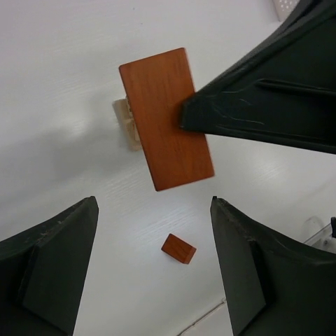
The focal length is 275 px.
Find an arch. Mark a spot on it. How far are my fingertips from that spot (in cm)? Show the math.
Where the fingertips would meet: pixel (152, 202), depth ≈ 14.9 cm
Arch: pixel (165, 117), depth ≈ 12.3 cm
Ahead = object depth - fingertip depth = 12.3 - 14.9 = -2.6 cm
Right of the fingertips ≈ 0.7 cm
Down from the fingertips ≈ -4.1 cm
Total distance = √(ahead² + right² + down²) = √((-2.6)² + 0.7² + (-4.1)²) = 4.9 cm
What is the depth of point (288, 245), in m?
0.079
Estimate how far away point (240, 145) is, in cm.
48.3
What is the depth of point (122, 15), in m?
0.390
